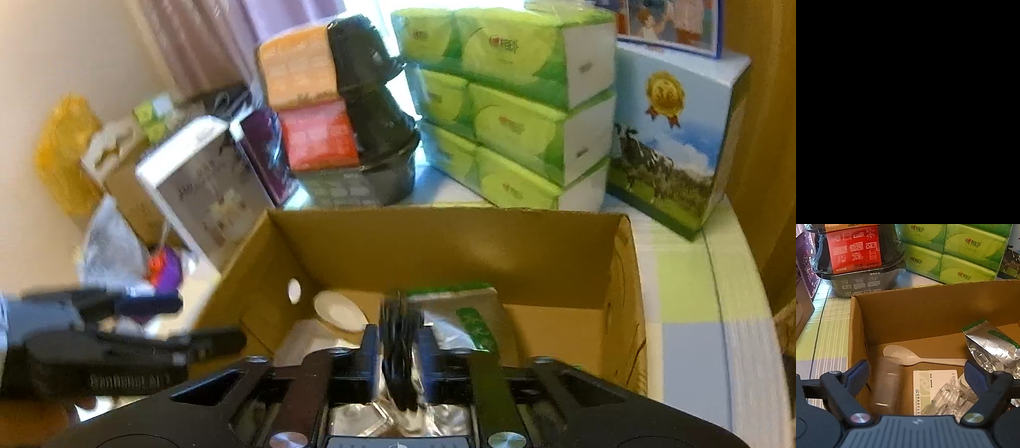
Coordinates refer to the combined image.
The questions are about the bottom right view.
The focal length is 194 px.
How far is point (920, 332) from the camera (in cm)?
35.0
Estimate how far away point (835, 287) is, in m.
0.40
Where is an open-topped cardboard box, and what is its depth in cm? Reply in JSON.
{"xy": [942, 311], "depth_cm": 31.5}
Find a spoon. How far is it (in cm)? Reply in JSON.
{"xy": [905, 354], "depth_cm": 33.6}
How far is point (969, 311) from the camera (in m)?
0.32
